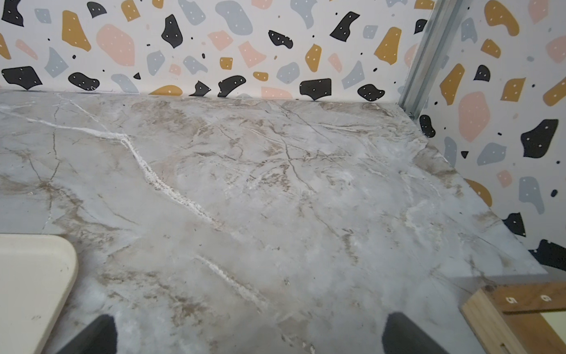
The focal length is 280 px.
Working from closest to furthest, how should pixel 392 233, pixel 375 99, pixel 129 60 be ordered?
pixel 392 233, pixel 129 60, pixel 375 99

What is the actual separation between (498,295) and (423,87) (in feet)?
1.18

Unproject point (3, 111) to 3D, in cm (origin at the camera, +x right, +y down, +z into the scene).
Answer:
(-38.3, -8.4, 33.2)

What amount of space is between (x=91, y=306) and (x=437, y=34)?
527 millimetres

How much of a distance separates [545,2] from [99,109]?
0.54 metres

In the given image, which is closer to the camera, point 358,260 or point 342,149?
point 358,260

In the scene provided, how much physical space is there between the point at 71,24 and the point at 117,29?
0.224 ft

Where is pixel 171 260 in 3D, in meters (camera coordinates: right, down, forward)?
(-0.090, 0.062, 0.213)

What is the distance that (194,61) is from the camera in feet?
1.41

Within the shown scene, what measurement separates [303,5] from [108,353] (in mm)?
440

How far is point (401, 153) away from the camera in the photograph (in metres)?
0.37

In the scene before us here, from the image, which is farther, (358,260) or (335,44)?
(335,44)

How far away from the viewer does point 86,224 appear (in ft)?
0.74

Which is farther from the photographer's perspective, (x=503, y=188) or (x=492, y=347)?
(x=503, y=188)

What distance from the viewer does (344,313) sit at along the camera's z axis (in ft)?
0.67

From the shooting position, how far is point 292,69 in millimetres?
457

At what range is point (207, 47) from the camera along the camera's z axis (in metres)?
0.42

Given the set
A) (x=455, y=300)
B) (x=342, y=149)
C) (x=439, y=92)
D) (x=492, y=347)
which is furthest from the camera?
(x=439, y=92)

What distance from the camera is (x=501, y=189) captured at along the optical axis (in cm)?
36.5

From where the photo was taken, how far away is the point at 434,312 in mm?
217

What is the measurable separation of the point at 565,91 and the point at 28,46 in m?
0.69

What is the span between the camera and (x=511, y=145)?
353mm

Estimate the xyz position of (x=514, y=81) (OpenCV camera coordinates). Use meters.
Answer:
(0.265, -0.104, 0.351)
